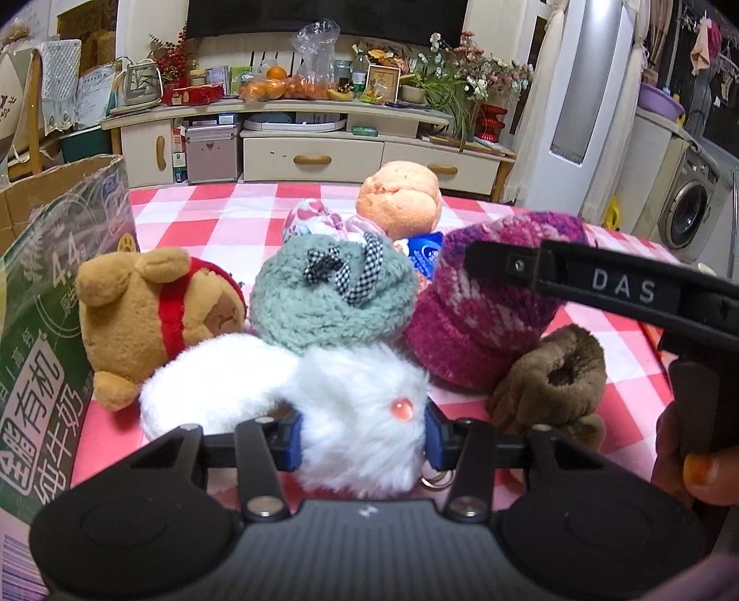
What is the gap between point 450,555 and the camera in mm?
45

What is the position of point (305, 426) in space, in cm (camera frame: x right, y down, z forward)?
(-2.1, 3.7, 11.4)

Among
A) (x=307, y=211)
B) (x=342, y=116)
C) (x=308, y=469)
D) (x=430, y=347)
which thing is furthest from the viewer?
(x=342, y=116)

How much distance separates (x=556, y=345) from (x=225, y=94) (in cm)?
128.3

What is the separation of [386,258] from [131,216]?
182mm

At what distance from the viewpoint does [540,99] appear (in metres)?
1.011

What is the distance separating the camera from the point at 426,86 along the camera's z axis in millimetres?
1105

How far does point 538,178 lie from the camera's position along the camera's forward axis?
1177 millimetres

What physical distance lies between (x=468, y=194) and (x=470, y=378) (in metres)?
1.343

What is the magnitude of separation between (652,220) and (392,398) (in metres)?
1.807

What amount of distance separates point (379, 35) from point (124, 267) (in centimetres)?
138.5

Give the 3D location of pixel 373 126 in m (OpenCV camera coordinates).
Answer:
(0.021, -0.689, 1.094)

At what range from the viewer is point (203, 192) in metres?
0.338

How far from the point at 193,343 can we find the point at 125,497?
0.327 ft

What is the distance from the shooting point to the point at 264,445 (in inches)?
3.23

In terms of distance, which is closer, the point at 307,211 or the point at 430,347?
the point at 430,347

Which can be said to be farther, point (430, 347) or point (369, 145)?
point (369, 145)

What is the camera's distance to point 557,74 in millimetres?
904

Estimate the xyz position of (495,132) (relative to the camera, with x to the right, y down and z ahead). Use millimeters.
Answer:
(560, -820, 1277)

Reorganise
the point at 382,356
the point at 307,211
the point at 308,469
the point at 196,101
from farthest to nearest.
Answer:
the point at 196,101
the point at 307,211
the point at 382,356
the point at 308,469

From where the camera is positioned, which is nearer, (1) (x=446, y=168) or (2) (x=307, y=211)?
(2) (x=307, y=211)

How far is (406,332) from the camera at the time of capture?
190 mm

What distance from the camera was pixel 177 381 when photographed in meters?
0.117
